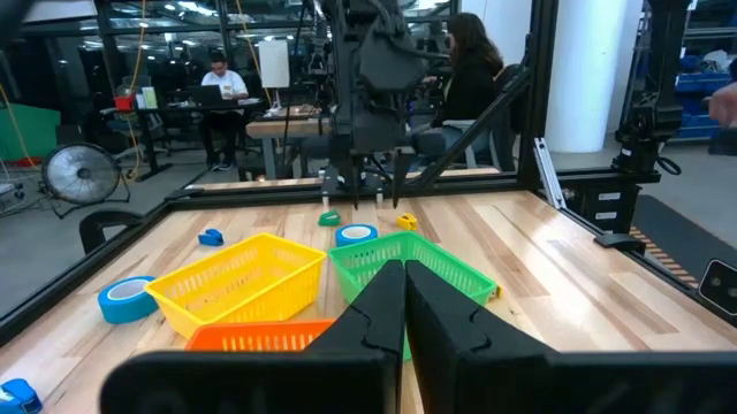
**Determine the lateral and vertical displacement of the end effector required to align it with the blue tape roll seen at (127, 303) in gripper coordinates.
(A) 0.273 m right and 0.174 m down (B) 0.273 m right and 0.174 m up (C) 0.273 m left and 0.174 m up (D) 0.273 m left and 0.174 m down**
(D) 0.273 m left and 0.174 m down

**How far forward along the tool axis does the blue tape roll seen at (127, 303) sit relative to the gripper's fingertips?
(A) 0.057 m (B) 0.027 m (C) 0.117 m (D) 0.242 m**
(D) 0.242 m

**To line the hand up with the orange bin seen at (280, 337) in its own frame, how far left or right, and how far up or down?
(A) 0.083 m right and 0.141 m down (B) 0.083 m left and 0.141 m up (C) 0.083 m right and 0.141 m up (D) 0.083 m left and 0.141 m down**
(D) 0.083 m left and 0.141 m down

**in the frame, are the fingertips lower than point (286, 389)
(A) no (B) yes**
(A) no

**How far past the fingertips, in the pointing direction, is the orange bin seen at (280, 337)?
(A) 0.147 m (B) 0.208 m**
(A) 0.147 m

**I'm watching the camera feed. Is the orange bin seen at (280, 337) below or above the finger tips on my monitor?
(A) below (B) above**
(A) below

